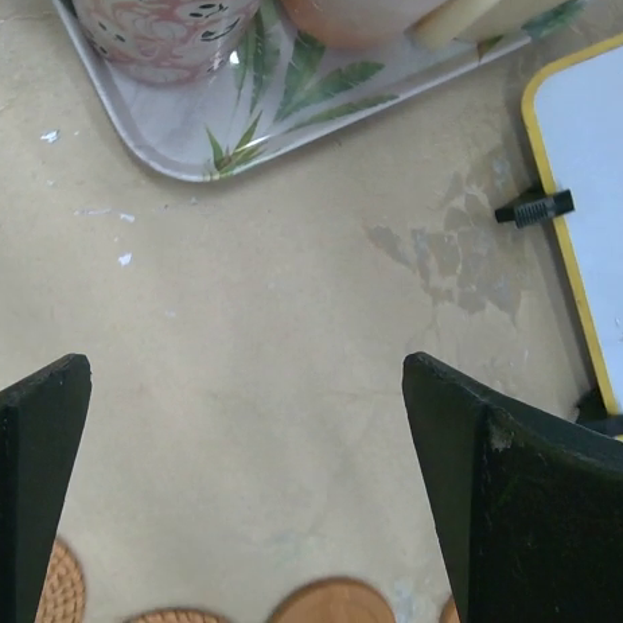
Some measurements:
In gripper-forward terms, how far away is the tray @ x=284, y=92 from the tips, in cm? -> 18.9 centimetres
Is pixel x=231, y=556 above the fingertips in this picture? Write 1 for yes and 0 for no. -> 0
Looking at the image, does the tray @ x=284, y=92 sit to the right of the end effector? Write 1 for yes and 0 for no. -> 1
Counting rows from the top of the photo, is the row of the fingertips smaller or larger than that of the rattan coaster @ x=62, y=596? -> smaller
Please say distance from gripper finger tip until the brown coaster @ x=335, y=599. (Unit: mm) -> 244 millimetres
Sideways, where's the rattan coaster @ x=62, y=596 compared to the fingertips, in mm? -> left by 100 millimetres
